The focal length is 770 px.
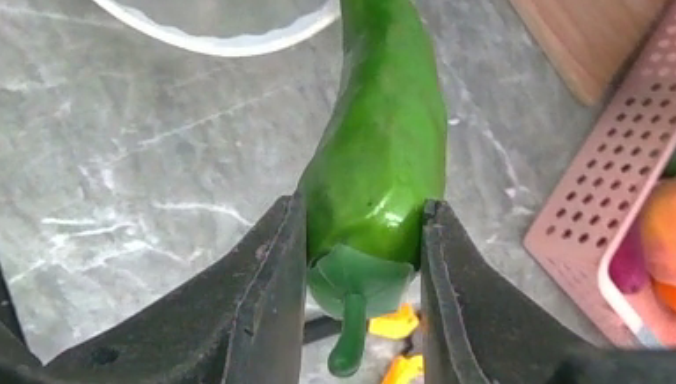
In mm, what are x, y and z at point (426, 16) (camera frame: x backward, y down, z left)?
(-477, -112, -57)

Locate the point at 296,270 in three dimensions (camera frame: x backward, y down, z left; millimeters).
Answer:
(-124, 12, 6)

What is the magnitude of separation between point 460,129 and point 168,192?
198 mm

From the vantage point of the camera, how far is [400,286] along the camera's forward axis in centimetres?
14.7

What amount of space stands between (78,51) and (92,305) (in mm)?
128

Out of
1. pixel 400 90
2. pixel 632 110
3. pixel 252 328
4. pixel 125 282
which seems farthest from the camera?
pixel 632 110

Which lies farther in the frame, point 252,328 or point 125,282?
point 125,282

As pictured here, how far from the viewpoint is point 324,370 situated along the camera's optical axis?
48.1cm

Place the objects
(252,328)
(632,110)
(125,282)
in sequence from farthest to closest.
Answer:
(632,110)
(125,282)
(252,328)

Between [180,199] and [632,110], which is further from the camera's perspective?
[632,110]

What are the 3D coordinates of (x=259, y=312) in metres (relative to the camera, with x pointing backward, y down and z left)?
(-0.092, 0.014, 0.009)

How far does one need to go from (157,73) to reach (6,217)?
0.10m

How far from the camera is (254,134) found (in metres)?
0.43

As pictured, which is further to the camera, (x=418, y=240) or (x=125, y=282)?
(x=125, y=282)

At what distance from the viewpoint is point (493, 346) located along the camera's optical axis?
7.8 cm

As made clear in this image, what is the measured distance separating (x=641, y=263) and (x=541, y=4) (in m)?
0.18

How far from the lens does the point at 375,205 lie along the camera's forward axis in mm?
142

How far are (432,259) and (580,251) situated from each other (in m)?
0.41

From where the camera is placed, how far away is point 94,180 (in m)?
0.39

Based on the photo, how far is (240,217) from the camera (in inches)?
17.17

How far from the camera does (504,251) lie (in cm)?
54.2

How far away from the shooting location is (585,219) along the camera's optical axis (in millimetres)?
508
